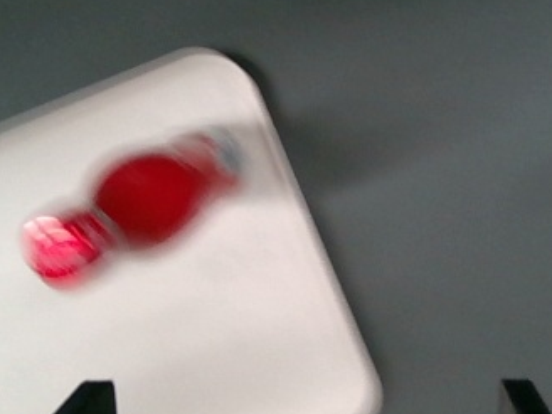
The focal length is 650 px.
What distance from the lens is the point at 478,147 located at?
1.272 ft

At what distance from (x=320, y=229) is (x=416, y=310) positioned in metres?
0.082

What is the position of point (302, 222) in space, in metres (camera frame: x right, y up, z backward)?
(0.017, -0.010, -0.416)

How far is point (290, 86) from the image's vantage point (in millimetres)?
398

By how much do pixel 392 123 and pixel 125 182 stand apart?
0.174m

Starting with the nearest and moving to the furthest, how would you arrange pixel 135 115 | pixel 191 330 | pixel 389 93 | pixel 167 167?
pixel 167 167
pixel 389 93
pixel 135 115
pixel 191 330

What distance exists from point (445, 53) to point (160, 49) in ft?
0.573

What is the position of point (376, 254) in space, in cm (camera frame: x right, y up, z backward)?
(6.5, -3.0, -41.4)

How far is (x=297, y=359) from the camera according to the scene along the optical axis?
437 mm

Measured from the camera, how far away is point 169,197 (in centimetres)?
30.6

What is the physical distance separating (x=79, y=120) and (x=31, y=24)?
2.60 inches

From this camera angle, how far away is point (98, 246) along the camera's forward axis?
0.261 metres

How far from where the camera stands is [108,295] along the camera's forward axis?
1.480 ft

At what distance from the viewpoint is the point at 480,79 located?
0.378m

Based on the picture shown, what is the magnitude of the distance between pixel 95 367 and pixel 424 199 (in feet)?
0.831

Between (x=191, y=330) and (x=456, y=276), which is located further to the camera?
(x=191, y=330)

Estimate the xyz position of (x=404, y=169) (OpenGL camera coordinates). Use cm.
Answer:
(8.0, 2.4, -39.8)

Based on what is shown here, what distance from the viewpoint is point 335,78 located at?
392 mm

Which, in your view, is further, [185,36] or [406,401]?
[406,401]

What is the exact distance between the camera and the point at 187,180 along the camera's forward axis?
0.323 meters

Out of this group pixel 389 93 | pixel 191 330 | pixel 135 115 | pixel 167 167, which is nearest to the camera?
pixel 167 167

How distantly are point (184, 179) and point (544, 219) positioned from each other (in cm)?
22.4

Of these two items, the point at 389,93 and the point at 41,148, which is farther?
the point at 41,148
